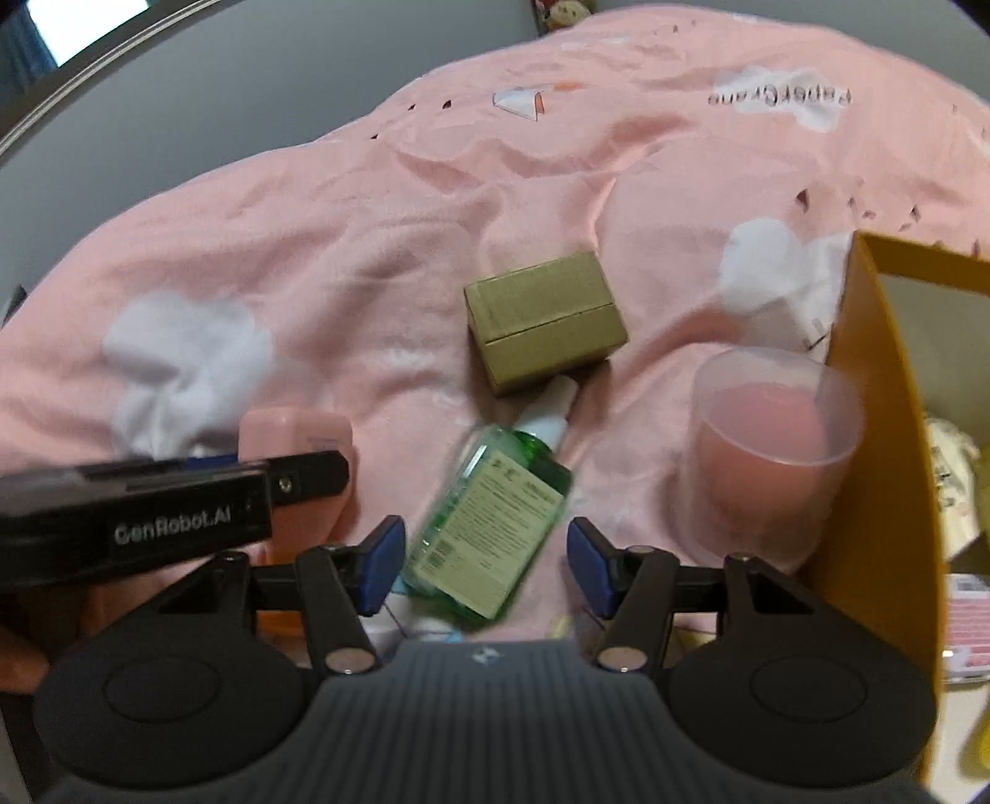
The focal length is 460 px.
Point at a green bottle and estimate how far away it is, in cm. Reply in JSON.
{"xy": [489, 526], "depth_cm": 17.8}
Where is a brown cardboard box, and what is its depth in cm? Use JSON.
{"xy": [545, 322], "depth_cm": 18.2}
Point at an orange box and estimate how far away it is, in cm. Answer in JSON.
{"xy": [873, 433], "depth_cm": 9.9}
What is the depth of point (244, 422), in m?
0.176
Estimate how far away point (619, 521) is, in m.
0.170
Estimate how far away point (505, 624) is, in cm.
16.9
